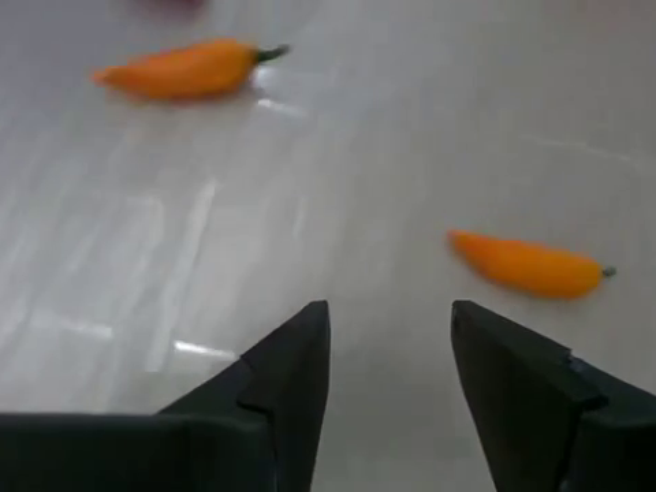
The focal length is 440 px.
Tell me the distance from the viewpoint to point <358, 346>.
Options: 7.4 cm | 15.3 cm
15.3 cm
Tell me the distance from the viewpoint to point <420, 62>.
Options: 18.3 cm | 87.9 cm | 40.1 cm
18.3 cm
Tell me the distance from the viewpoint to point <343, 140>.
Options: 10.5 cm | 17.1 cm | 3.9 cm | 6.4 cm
17.1 cm
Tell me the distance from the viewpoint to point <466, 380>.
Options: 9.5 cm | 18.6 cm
9.5 cm
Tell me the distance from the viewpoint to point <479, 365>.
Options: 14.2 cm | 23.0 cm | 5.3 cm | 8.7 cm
8.7 cm
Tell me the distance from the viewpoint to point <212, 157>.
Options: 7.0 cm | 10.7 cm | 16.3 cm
16.3 cm
